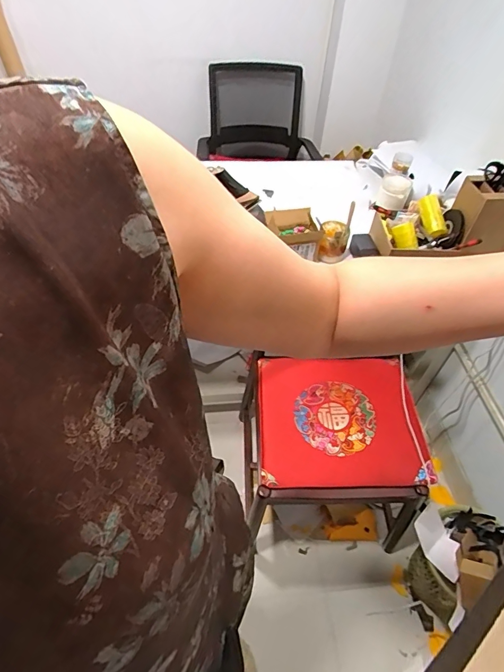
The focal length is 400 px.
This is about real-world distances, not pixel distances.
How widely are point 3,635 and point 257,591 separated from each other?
123.2cm

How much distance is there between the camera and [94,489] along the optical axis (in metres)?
0.18

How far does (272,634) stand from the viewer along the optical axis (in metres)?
1.13

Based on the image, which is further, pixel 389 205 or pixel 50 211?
pixel 389 205

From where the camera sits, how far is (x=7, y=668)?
16.7cm

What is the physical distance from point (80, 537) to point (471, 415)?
4.635 ft

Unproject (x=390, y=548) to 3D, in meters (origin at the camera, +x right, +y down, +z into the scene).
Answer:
(0.433, 0.664, 1.253)

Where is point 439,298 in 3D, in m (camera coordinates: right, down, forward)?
(0.143, -0.029, 0.305)

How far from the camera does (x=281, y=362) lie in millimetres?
1214

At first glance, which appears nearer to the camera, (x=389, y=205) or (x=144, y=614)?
(x=144, y=614)

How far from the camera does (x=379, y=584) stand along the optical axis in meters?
1.24

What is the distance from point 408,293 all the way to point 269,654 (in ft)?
3.94

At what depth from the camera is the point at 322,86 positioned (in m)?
2.05

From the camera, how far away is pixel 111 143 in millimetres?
177

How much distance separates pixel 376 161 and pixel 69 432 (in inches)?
62.65

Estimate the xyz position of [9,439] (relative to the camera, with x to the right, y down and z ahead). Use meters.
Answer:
(-0.091, 0.039, 0.151)

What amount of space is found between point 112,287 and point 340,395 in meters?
1.05

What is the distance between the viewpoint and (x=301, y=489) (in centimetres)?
100.2

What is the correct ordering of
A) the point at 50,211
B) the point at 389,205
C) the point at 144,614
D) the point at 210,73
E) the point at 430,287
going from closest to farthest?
1. the point at 50,211
2. the point at 144,614
3. the point at 430,287
4. the point at 389,205
5. the point at 210,73

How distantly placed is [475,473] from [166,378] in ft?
4.84

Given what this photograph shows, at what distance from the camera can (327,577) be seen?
1.26m

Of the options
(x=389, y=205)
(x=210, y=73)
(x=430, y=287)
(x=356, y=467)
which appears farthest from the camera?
(x=210, y=73)

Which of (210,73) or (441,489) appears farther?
(210,73)
